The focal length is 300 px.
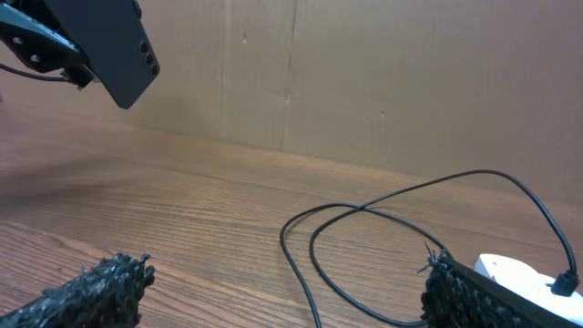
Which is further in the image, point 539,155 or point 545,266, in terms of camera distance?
point 539,155

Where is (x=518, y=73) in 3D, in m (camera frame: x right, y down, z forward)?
(0.400, -0.155, 0.509)

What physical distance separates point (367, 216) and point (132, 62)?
1.250 feet

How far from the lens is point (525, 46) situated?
493 mm

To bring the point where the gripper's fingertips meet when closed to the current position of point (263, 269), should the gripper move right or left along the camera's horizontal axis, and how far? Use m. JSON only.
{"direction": "left", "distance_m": 0.029}

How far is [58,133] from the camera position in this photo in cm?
65.6

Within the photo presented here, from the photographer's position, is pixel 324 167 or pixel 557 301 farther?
pixel 324 167

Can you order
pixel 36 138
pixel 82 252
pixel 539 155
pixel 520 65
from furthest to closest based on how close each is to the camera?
pixel 36 138 > pixel 539 155 > pixel 520 65 > pixel 82 252

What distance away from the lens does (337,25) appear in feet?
1.806

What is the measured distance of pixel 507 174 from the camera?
56.9 centimetres

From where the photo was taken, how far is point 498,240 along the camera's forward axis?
434 mm

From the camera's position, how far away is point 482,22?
0.496m

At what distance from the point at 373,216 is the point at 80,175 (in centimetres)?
49.2

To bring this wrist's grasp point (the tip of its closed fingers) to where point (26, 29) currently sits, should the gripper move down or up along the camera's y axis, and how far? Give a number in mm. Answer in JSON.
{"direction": "up", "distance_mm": 153}

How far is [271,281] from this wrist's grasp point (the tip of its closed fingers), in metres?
0.254

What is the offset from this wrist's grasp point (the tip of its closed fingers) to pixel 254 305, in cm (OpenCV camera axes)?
(-3.5, 11.0, 20.4)

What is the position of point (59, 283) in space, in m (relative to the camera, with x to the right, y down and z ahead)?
(-0.237, 0.125, 0.302)

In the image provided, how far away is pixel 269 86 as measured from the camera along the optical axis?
62.3 cm

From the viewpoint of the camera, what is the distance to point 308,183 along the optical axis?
543mm

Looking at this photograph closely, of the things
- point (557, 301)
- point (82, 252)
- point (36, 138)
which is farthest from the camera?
point (36, 138)

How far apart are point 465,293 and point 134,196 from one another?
18.67 inches

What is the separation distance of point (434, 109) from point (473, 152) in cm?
11.5

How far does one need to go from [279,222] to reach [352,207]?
5.05 inches

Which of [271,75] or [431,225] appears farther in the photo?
[271,75]

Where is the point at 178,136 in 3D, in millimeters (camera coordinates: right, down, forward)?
(-263, -63, 702)

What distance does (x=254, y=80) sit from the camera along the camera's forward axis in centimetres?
62.6

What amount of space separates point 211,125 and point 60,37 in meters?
0.422
